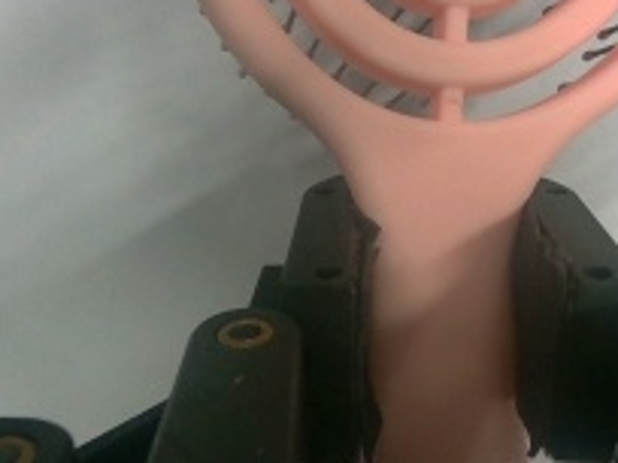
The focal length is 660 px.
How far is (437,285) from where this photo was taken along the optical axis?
7.7 centimetres

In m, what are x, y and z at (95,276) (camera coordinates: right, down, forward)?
(-0.041, 0.009, 0.133)

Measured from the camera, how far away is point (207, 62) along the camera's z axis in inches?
5.09

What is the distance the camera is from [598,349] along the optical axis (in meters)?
0.067

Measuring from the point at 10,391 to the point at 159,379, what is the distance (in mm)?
29

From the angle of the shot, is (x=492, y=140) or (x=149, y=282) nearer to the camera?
(x=492, y=140)

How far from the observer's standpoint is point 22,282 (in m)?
0.135

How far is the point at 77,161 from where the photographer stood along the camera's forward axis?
0.133 m

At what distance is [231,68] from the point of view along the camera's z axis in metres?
0.129

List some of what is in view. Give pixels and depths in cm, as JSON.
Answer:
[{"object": "pink hairbrush", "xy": [458, 28], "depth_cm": 7.2}]

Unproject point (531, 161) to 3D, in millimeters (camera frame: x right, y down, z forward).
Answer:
(27, -8, 76)

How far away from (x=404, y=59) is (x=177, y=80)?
7.0cm

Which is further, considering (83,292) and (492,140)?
(83,292)

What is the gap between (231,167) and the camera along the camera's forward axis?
0.426 feet

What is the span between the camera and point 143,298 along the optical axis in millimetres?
133

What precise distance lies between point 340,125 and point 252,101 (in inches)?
2.30
